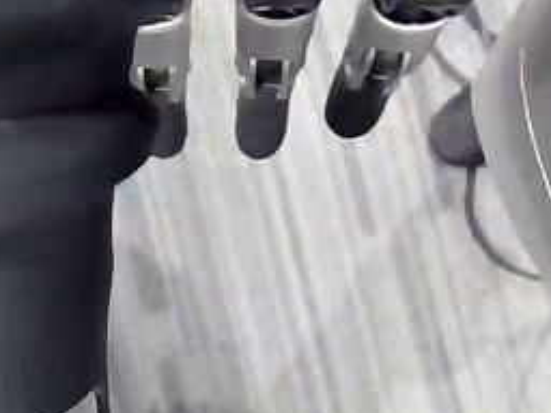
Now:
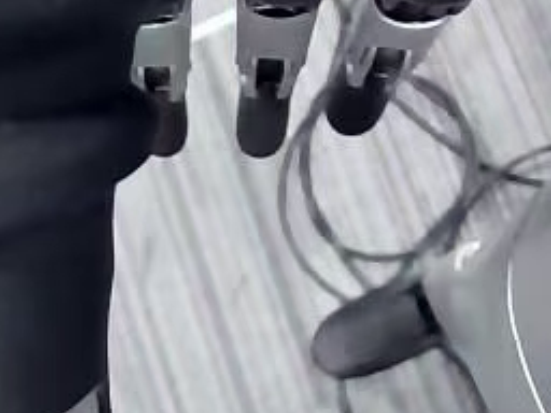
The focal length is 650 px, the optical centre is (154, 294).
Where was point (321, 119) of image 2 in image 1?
out of view
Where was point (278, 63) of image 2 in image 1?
on the gripper
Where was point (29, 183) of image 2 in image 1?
on the gripper
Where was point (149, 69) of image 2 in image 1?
on the gripper
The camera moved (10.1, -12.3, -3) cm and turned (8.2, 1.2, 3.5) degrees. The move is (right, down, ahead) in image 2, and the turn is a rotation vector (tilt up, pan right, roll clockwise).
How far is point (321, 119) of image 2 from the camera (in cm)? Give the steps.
Same point in image 1: out of view, so can't triangulate
Estimated depth ≈ 64.7 cm
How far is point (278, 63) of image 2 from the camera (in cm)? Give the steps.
Same point in image 1: it moves with the camera, so can't triangulate
Estimated depth ≈ 15.6 cm
